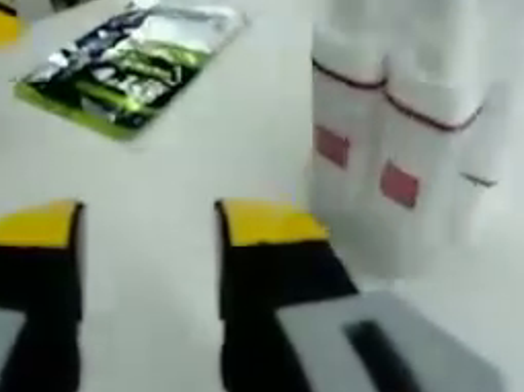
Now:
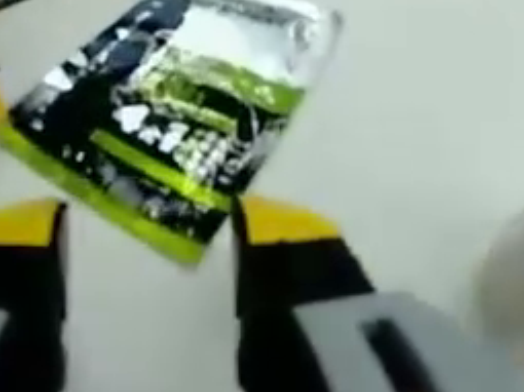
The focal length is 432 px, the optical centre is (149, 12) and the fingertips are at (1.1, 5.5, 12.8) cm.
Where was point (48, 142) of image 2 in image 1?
[48, 91]
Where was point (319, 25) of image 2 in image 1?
[231, 20]
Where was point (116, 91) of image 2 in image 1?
[94, 62]
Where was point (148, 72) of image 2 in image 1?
[116, 51]
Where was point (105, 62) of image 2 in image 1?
[89, 49]
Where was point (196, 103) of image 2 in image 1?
[144, 65]
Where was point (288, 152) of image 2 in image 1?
[198, 86]
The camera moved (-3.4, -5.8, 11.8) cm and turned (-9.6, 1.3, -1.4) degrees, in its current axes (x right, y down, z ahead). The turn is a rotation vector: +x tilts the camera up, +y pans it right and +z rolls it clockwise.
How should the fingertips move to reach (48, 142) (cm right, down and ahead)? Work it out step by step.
In image 1: (48, 91)
Lens distortion: small
With the camera's turn undone = (48, 91) rotated by (9.6, -1.3, 1.4) degrees = (38, 15)
Disparity in y = 15 - 142 = -127 px
Pixels from centre = 15 - 12 = 3 px
Depth = (focal length * move down - pixels from centre * move ahead) / disparity = (432 * (-5.8) - 3 * 11.8) / (-127) = (-2505.6 - 35.4) / (-127) = -2541 / (-127) = 20.0 cm
Right of the camera: about -5.0 cm
Down from the camera: about 6.4 cm
From the fingertips = (right, down, depth) - fingertips = (-5.0, 6.4, 20.0) - (1.1, 5.5, 12.8) = (-6.1, 0.9, 7.2) cm
Would closing now pinch that exact spot? no
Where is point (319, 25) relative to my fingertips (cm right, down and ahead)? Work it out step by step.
In image 1: (231, 20)
Lens distortion: too large to triangulate
Estimated depth: about 23.2 cm
Right of the camera: about 9.7 cm
Down from the camera: about 0.8 cm
From the fingertips = (right, down, depth) - fingertips = (9.7, 0.8, 23.2) - (1.1, 5.5, 12.8) = (8.6, -4.7, 10.4) cm
Would closing now pinch that exact spot? no
